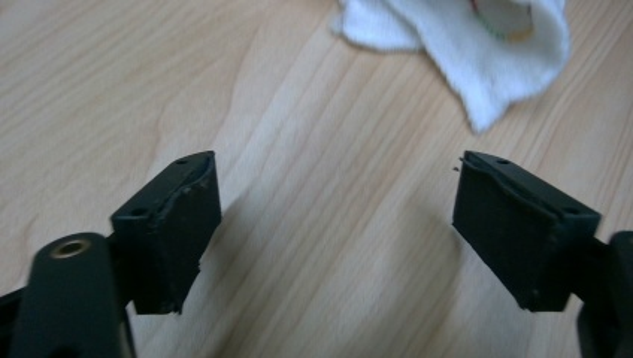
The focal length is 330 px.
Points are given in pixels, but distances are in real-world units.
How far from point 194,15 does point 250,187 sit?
0.290 feet

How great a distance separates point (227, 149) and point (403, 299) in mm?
75

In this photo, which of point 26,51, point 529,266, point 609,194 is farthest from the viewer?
point 26,51

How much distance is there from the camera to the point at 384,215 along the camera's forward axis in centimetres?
10.5

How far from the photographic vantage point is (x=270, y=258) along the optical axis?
0.098 meters

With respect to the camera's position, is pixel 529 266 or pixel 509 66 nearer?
pixel 529 266

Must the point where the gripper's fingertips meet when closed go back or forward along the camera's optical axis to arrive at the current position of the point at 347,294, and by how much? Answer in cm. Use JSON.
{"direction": "back", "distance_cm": 1.7}

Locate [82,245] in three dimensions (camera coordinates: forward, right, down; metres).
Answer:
(0.063, -0.046, 0.013)

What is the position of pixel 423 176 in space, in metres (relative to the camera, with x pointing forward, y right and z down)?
(0.111, 0.037, -0.001)

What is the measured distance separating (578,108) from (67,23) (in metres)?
0.214

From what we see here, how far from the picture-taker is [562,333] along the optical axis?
0.091 metres

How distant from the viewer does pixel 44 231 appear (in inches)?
3.94

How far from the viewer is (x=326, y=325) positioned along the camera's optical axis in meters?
0.091

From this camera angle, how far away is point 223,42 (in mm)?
136

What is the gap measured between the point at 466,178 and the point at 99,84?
135 millimetres

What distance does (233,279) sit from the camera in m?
0.095

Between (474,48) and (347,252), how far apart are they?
0.098 meters

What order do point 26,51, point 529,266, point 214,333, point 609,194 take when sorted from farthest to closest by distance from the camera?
point 26,51, point 609,194, point 214,333, point 529,266

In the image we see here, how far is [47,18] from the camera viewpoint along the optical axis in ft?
0.457

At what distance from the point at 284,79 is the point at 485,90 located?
0.262 ft

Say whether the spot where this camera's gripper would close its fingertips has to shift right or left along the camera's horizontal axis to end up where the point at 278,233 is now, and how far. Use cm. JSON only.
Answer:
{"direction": "left", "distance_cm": 2.2}

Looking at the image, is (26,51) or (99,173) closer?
(99,173)

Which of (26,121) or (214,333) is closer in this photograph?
(214,333)

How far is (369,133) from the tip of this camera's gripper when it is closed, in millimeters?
22

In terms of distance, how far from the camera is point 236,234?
101 millimetres

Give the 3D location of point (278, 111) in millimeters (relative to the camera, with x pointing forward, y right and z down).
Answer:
(121, -14, -26)

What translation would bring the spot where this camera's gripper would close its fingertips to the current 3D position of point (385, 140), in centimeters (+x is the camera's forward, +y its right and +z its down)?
(0.5, 1.5, -1.6)
